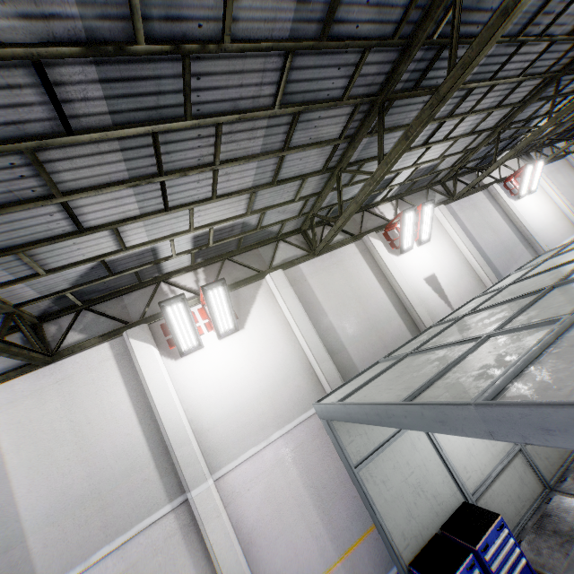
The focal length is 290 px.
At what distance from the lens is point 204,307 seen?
788cm

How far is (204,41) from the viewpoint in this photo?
3.24m

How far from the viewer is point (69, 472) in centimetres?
589

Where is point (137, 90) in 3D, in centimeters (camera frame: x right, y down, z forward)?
(-176, -232, 338)

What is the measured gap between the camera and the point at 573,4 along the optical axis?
6059 mm

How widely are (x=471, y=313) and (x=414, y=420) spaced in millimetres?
4321

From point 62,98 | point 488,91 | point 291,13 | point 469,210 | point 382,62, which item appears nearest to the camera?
point 62,98

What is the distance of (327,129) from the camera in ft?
18.9

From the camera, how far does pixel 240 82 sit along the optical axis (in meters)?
3.92

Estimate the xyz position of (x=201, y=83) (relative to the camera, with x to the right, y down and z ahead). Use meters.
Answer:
(-1.10, -2.60, 3.68)

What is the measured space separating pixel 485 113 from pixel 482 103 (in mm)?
902

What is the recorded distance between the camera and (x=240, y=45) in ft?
11.2

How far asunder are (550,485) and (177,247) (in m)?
10.3

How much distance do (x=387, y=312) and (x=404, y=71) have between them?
653 centimetres

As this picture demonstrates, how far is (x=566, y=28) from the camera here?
6.73 m

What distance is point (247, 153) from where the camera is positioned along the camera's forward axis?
5258 millimetres

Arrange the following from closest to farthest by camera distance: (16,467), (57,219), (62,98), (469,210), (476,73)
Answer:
(62,98), (57,219), (16,467), (476,73), (469,210)

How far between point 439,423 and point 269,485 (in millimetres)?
5405

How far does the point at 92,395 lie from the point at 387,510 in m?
6.64

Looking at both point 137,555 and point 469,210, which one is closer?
point 137,555

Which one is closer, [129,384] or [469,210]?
[129,384]

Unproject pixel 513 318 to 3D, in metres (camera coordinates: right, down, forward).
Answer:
(3.55, 0.50, 4.50)

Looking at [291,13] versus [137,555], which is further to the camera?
[137,555]
